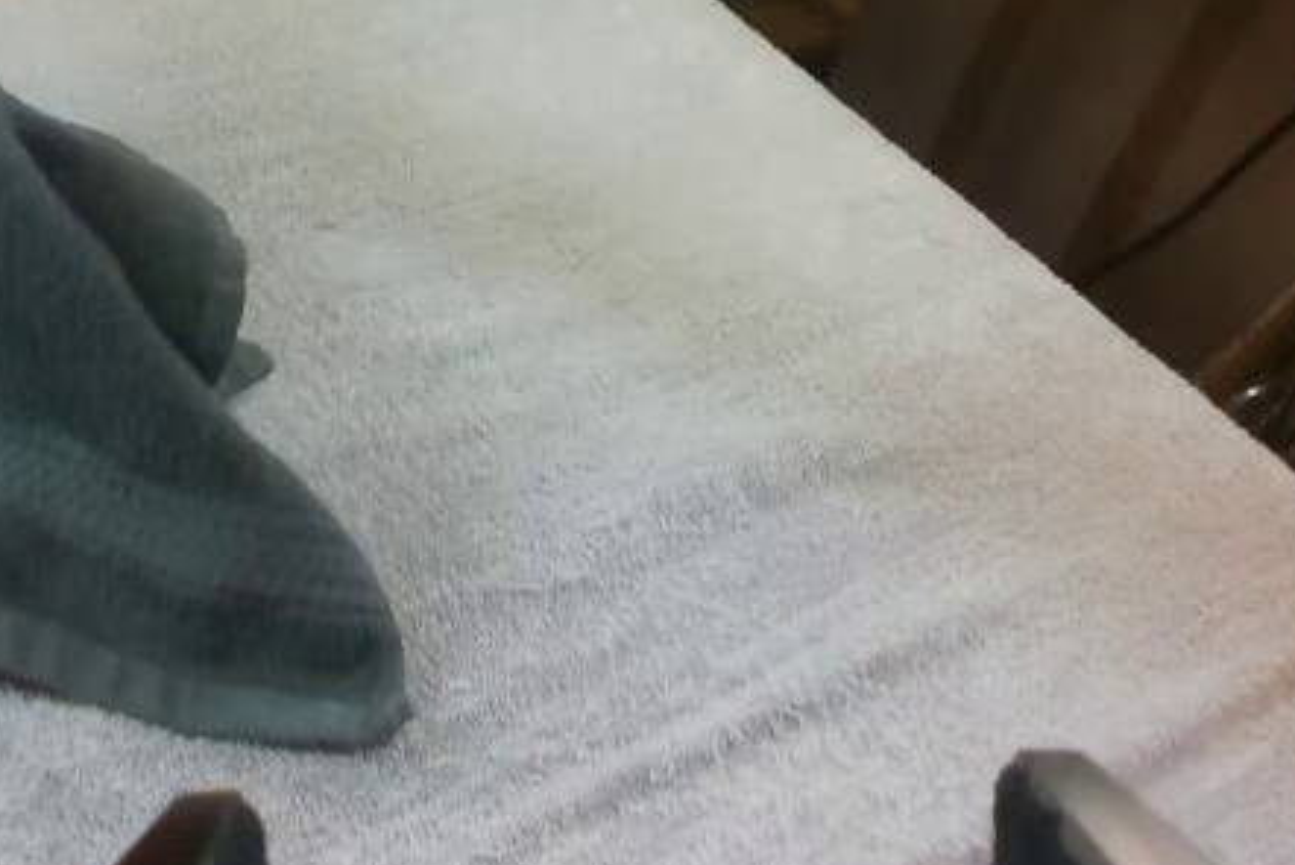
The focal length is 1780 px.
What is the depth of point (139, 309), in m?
0.483
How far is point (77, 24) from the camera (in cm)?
71.9
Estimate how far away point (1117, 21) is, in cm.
136.6
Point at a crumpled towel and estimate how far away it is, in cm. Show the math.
Location: (30, 432)
Edges: (36, 688), (200, 196)
Size in the image = √((200 - 36)² + (688 - 196)²) = 519 px
Physical size ≈ 15.3 cm
Distance = focal length × physical size / size in the image = 1780 × 15.3 / 519 = 52.5 cm
